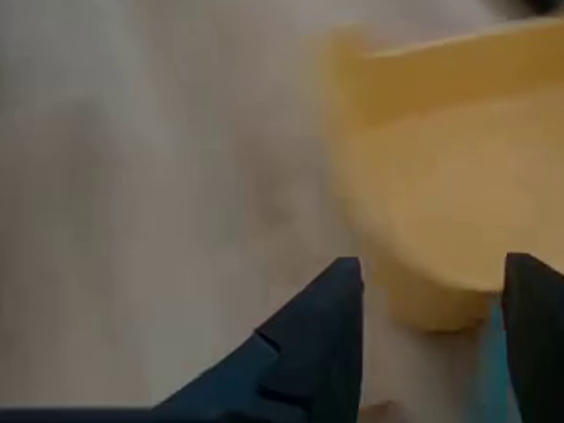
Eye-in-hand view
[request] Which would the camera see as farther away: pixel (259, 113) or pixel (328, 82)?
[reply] Pixel (259, 113)
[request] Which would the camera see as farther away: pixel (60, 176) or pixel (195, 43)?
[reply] Pixel (195, 43)
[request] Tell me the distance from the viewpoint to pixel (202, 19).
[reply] 26.8 cm
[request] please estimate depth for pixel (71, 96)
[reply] 24.2 cm
